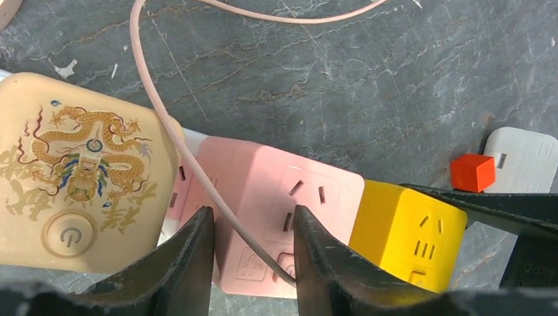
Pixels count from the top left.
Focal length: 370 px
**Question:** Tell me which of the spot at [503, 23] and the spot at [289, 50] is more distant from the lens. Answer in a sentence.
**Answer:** The spot at [503, 23] lies farther out.

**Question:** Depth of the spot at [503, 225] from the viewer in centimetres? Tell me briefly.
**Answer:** Roughly 20.5 cm from the viewpoint.

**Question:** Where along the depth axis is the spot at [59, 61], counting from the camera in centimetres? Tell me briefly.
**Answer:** About 17.4 cm.

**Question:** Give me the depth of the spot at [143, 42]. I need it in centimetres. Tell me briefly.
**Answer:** 19.3 cm, roughly.

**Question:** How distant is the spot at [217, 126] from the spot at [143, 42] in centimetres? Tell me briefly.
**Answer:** About 6.2 cm, straight-line.

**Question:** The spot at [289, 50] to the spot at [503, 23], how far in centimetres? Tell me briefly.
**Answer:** Straight line: 23.3 cm.

